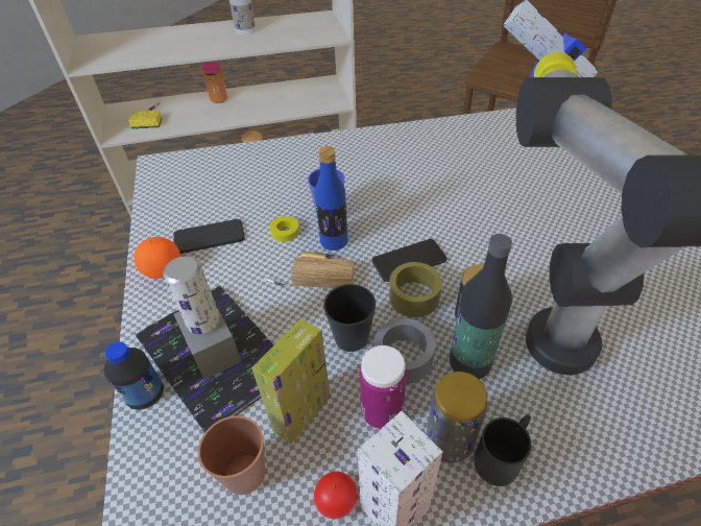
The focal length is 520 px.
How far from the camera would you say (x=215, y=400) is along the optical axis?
864 millimetres

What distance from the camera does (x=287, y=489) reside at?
77.2 centimetres

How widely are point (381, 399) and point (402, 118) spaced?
6.958 feet

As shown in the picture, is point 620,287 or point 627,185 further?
point 620,287

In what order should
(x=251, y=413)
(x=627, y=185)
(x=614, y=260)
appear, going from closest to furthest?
1. (x=627, y=185)
2. (x=614, y=260)
3. (x=251, y=413)

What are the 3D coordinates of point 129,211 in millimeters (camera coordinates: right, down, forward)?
(-770, -181, 1890)

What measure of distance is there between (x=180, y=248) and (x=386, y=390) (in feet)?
1.92

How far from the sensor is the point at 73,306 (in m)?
1.88

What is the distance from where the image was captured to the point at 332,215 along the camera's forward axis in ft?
3.37

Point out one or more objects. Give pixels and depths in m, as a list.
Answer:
- bottle (483,312): 0.742 m

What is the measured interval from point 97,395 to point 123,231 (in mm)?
729

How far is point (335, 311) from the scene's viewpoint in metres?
0.93

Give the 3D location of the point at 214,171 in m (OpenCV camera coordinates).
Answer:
(-0.329, -0.222, 1.294)

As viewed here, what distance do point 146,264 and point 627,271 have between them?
2.714ft

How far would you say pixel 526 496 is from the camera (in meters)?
0.74

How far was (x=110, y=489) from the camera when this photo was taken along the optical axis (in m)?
0.79

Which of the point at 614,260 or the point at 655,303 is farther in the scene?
the point at 655,303

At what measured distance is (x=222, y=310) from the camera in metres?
0.99
